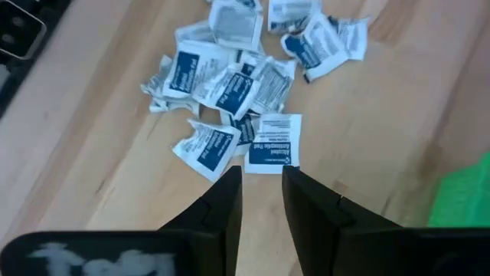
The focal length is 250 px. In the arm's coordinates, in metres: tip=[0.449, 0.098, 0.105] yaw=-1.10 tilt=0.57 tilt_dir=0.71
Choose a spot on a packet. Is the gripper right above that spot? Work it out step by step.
Packet: pixel (273, 143)
Where the gripper would land: (274, 183)
Offset right in the picture ≈ 0.001 m
Offset up in the picture ≈ 0.034 m
Picture right, in the arm's axes = (cos(yaw), sin(yaw)) = (cos(-1.10), sin(-1.10)) = (0.454, -0.891)
Picture up, in the arm's axes = (-sin(yaw), cos(yaw)) = (0.891, 0.454)
Move = offset right * picture right + offset up * picture up = 0.001 * (0.454, -0.891) + 0.034 * (0.891, 0.454) = (0.031, 0.015) m
Goal = tip + move = (0.449, 0.098) + (0.031, 0.015) = (0.480, 0.113) m
Distance to move = sqrt(0.031^2 + 0.015^2) = 0.034 m
Lined up (within 0.02 m)? 0.034 >= 0.02, so no
